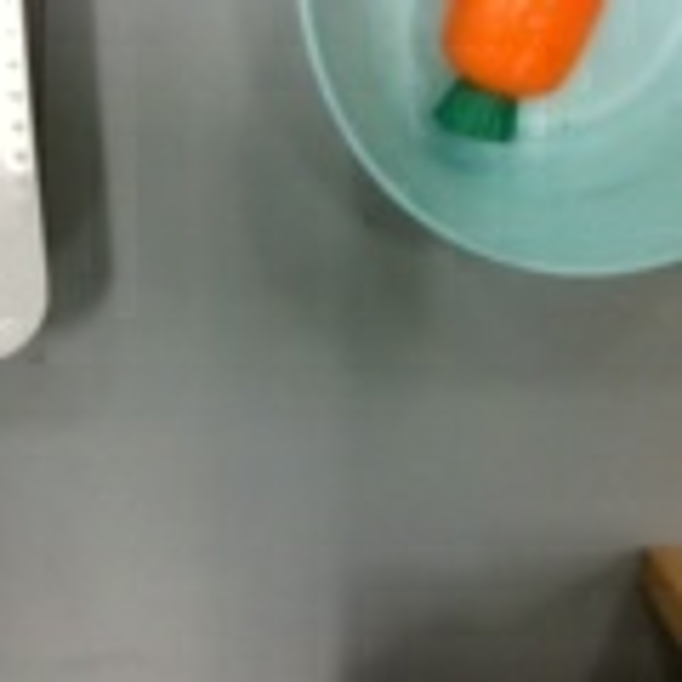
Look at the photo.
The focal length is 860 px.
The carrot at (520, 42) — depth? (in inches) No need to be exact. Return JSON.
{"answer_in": 7}
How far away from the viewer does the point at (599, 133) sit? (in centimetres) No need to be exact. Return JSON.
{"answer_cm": 22}
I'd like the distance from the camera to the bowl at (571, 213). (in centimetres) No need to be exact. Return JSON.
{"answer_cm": 21}
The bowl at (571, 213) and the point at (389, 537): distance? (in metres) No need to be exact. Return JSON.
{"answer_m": 0.11}
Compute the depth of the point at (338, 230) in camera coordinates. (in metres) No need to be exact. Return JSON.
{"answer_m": 0.23}
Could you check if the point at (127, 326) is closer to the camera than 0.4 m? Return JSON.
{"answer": true}
